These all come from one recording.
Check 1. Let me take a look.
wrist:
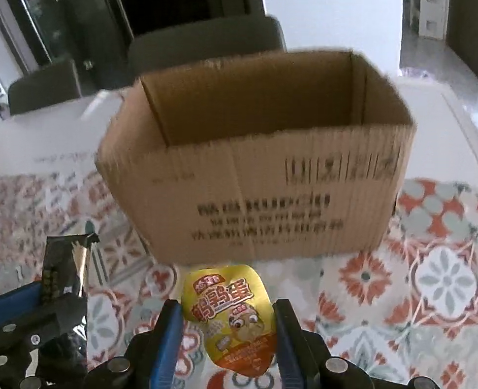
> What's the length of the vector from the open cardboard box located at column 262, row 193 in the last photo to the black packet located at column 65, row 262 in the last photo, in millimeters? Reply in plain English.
A string stretched from the open cardboard box located at column 262, row 193 in the last photo to the black packet located at column 65, row 262 in the last photo would measure 141 millimeters.
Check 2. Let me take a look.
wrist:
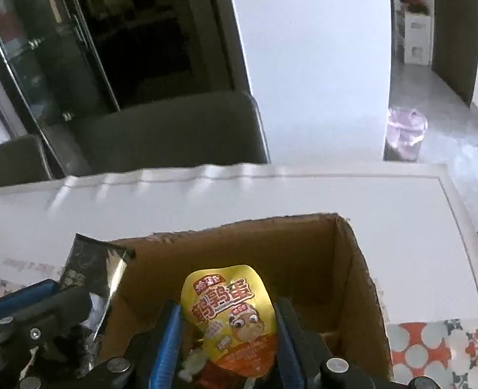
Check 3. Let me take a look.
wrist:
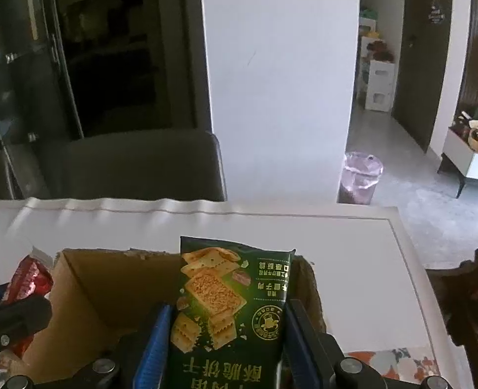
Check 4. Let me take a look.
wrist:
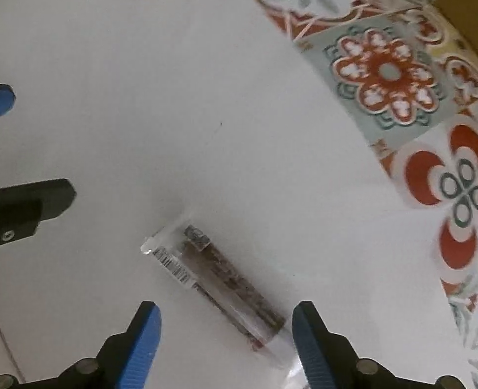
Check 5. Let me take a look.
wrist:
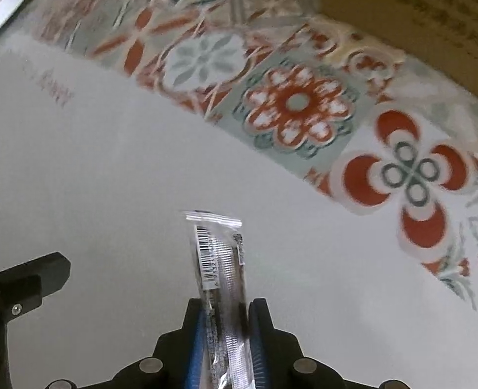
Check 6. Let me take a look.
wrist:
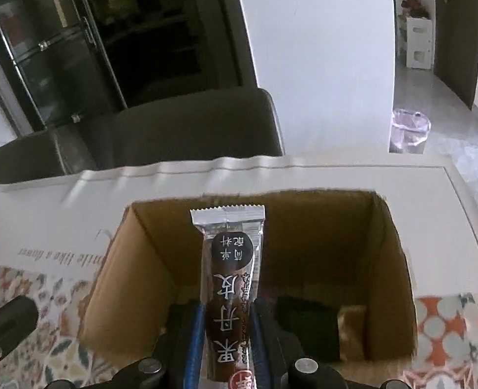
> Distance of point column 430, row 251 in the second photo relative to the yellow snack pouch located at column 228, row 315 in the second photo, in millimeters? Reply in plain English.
The yellow snack pouch located at column 228, row 315 in the second photo and point column 430, row 251 in the second photo are 363 millimeters apart.
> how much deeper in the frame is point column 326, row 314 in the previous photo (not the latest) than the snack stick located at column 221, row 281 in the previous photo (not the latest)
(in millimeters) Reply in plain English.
Depth-wise, point column 326, row 314 in the previous photo (not the latest) exceeds the snack stick located at column 221, row 281 in the previous photo (not the latest) by 39 millimeters.
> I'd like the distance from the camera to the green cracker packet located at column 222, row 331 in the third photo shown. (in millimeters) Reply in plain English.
The camera is separated from the green cracker packet located at column 222, row 331 in the third photo shown by 106 millimeters.
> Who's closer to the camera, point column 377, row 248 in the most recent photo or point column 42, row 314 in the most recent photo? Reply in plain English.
Of point column 42, row 314 in the most recent photo and point column 377, row 248 in the most recent photo, the one nearer the lens is point column 377, row 248 in the most recent photo.
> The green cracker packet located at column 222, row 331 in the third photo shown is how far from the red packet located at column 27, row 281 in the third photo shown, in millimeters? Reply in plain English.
Measured in 3D, the distance from the red packet located at column 27, row 281 in the third photo shown to the green cracker packet located at column 222, row 331 in the third photo shown is 111 millimeters.
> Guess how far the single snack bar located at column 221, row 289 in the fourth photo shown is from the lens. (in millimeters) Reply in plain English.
The picture puts the single snack bar located at column 221, row 289 in the fourth photo shown at a depth of 133 millimeters.
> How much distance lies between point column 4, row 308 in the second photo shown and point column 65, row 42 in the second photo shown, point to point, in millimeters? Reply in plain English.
Point column 65, row 42 in the second photo shown lies at a distance from point column 4, row 308 in the second photo shown of about 1620 millimeters.
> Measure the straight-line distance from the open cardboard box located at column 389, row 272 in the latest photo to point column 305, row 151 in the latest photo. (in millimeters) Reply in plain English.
The open cardboard box located at column 389, row 272 in the latest photo and point column 305, row 151 in the latest photo are 1262 millimeters apart.
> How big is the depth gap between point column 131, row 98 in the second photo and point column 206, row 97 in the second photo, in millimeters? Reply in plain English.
Relative to the camera, point column 131, row 98 in the second photo is deeper than point column 206, row 97 in the second photo by 1005 millimeters.
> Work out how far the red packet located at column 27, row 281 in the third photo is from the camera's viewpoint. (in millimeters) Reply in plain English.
Seen from the camera, the red packet located at column 27, row 281 in the third photo lies at a depth of 130 millimeters.
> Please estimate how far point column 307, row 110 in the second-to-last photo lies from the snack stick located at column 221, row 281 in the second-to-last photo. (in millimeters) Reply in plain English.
The straight-line distance between point column 307, row 110 in the second-to-last photo and the snack stick located at column 221, row 281 in the second-to-last photo is 138 millimeters.
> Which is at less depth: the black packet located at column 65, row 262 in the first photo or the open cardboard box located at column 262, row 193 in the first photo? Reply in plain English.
Of the black packet located at column 65, row 262 in the first photo and the open cardboard box located at column 262, row 193 in the first photo, the camera is closer to the black packet.
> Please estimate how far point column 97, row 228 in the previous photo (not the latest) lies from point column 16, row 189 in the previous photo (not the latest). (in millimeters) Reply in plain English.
Point column 16, row 189 in the previous photo (not the latest) lies at a distance from point column 97, row 228 in the previous photo (not the latest) of about 111 millimeters.
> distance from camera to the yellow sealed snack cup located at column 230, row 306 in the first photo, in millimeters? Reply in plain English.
Measured from the camera, the yellow sealed snack cup located at column 230, row 306 in the first photo is 104 millimeters away.
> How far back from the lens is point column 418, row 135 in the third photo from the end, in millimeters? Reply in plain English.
Judging by eye, point column 418, row 135 in the third photo from the end is 163 millimeters from the camera.
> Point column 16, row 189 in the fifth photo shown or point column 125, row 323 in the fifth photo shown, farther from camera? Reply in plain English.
In terms of distance to the camera, between point column 16, row 189 in the fifth photo shown and point column 125, row 323 in the fifth photo shown the larger belongs to point column 16, row 189 in the fifth photo shown.
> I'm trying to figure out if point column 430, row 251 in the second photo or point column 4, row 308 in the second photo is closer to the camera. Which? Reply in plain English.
Looking at point column 430, row 251 in the second photo and point column 4, row 308 in the second photo, what sits nearer the lens is point column 4, row 308 in the second photo.
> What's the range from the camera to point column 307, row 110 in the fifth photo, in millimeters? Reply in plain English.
Point column 307, row 110 in the fifth photo sits 201 millimeters from the camera.
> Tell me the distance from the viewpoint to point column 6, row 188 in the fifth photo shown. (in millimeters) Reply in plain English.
Judging by eye, point column 6, row 188 in the fifth photo shown is 221 millimeters from the camera.
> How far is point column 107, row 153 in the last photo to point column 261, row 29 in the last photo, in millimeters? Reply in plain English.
In the real scene, point column 107, row 153 in the last photo and point column 261, row 29 in the last photo are separated by 1194 millimeters, point to point.
